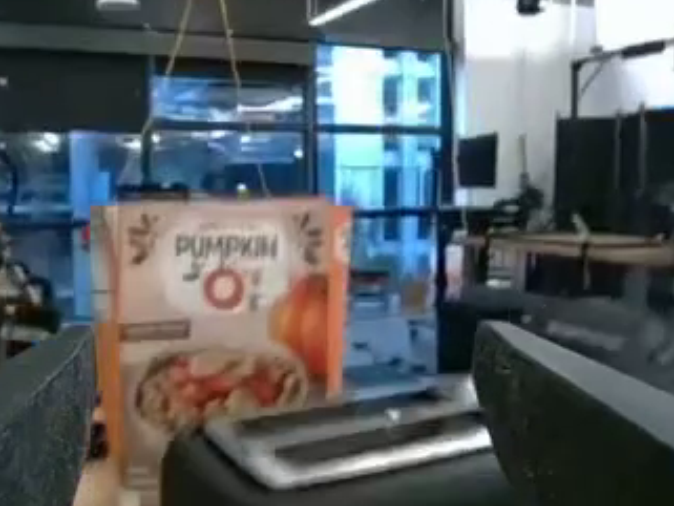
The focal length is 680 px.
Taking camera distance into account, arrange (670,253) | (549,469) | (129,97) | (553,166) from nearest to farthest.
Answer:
(549,469) → (670,253) → (129,97) → (553,166)

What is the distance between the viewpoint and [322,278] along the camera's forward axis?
0.651 meters

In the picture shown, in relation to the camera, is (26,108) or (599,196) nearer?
(26,108)

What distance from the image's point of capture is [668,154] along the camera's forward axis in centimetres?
495.3

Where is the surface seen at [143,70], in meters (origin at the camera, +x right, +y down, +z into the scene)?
(-1.329, -1.254, 4.544)

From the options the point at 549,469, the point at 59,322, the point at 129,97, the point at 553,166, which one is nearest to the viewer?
the point at 549,469

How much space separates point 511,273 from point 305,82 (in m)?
1.945

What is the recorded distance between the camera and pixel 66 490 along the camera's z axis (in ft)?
0.288

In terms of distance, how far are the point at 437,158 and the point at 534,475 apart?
204.88 inches

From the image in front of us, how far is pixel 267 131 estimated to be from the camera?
486.7cm

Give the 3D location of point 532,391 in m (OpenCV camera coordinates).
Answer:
(0.026, 0.019, 0.099)

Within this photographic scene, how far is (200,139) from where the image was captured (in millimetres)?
4708

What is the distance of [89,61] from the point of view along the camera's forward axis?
173.95 inches

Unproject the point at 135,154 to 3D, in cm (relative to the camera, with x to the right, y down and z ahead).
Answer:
(-136.6, -66.7, 447.8)

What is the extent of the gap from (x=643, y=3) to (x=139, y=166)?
342.4 cm

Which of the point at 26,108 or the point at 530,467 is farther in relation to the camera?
the point at 26,108

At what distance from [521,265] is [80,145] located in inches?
119.32

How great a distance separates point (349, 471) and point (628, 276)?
14.029 ft

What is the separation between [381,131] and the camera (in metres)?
5.125

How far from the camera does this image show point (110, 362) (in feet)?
2.023

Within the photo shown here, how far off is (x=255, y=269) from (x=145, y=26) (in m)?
4.402

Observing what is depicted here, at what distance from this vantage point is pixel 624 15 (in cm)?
473.1

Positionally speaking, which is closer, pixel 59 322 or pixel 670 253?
pixel 59 322
